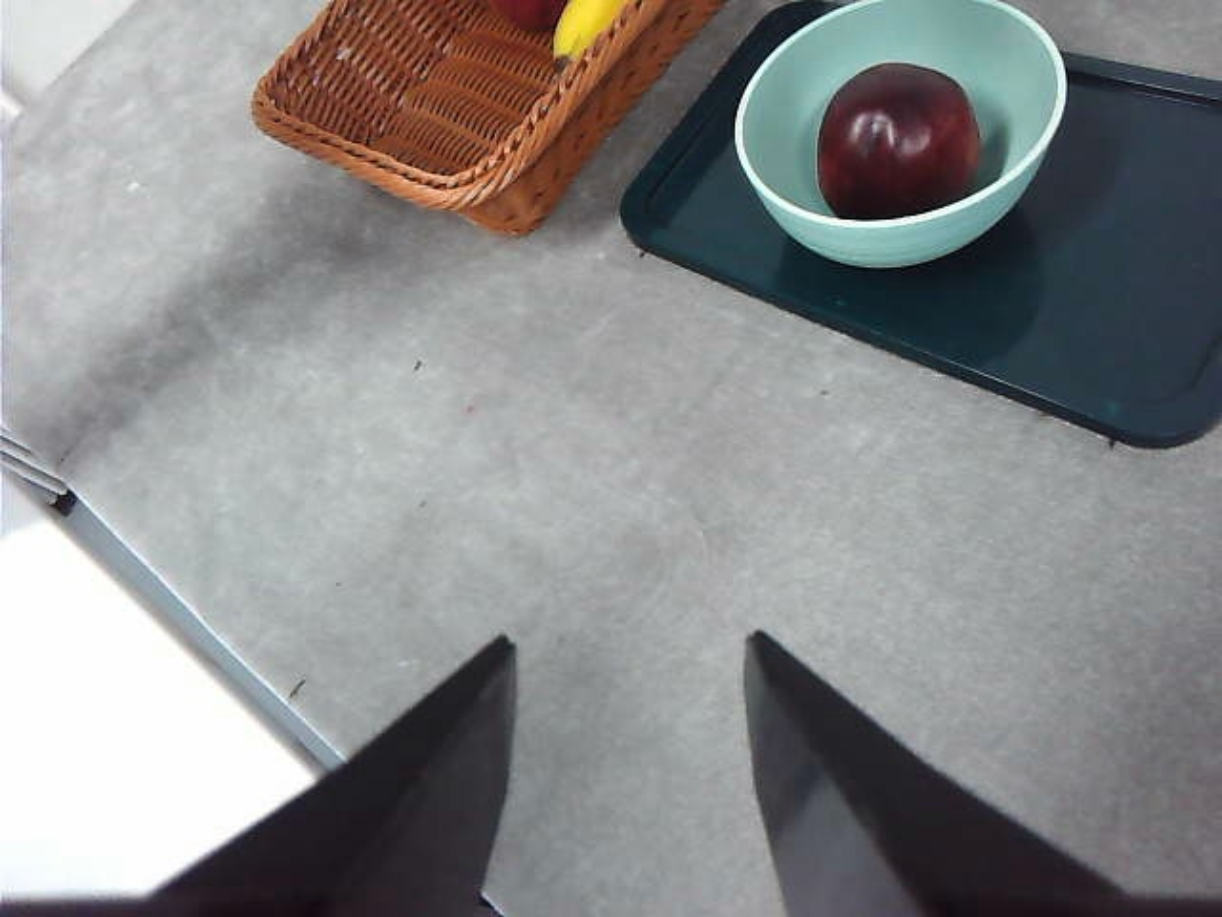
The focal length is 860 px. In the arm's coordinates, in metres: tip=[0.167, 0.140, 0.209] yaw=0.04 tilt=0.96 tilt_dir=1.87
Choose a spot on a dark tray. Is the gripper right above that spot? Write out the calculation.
Dark tray: at (1083, 306)
Where the gripper would land: (826, 840)
Gap right in the image ≈ 0.118 m
Gap up in the image ≈ 0.179 m
Image right, in the arm's axes = (cos(yaw), sin(yaw)) = (cos(0.04), sin(0.04)) = (0.999, 0.040)
Image up, in the arm's axes = (-sin(yaw), cos(yaw)) = (-0.040, 0.999)
Move = gap right × image right + gap up × image up = 0.118 × (0.999, 0.040) + 0.179 × (-0.040, 0.999) = (0.111, 0.184) m
New position = tip + move = (0.167, 0.140) + (0.111, 0.184) = (0.278, 0.324) m
Distance to move = √(0.111² + 0.184²) = 0.215 m
Lined up (within 0.02 m)? 0.215 ≥ 0.02, so no
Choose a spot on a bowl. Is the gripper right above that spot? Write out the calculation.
Bowl: at (982, 42)
Where the gripper would land: (826, 840)
Gap right in the image ≈ 0.102 m
Gap up in the image ≈ 0.278 m
Image right, in the arm's axes = (cos(yaw), sin(yaw)) = (cos(0.04), sin(0.04)) = (0.999, 0.040)
Image up, in the arm's axes = (-sin(yaw), cos(yaw)) = (-0.040, 0.999)
Move = gap right × image right + gap up × image up = 0.102 × (0.999, 0.040) + 0.278 × (-0.040, 0.999) = (0.091, 0.282) m
New position = tip + move = (0.167, 0.140) + (0.091, 0.282) = (0.258, 0.422) m
Distance to move = √(0.091² + 0.282²) = 0.296 m
Lined up (within 0.02 m)? 0.296 ≥ 0.02, so no
